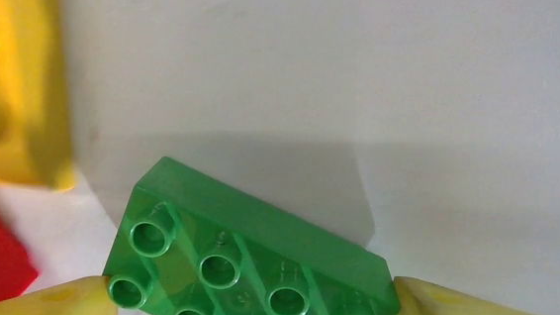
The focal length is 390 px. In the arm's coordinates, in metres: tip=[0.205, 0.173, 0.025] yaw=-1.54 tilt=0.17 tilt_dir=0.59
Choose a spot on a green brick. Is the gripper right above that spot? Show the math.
Green brick: at (246, 268)
Going straight down, the gripper lands at: (252, 296)
Gap right in the image ≈ -0.001 m
Gap up in the image ≈ 0.011 m
Image right, in the arm's axes = (cos(yaw), sin(yaw)) = (cos(-1.54), sin(-1.54)) = (0.031, -1.000)
Image up, in the arm's axes = (-sin(yaw), cos(yaw)) = (1.000, 0.031)
Move = gap right × image right + gap up × image up = -0.001 × (0.031, -1.000) + 0.011 × (1.000, 0.031) = (0.011, 0.001) m
New position = tip + move = (0.205, 0.173) + (0.011, 0.001) = (0.216, 0.174) m
Distance to move = √(0.011² + 0.001²) = 0.011 m
Lined up (within 0.02 m)? 0.011 < 0.02, so yes
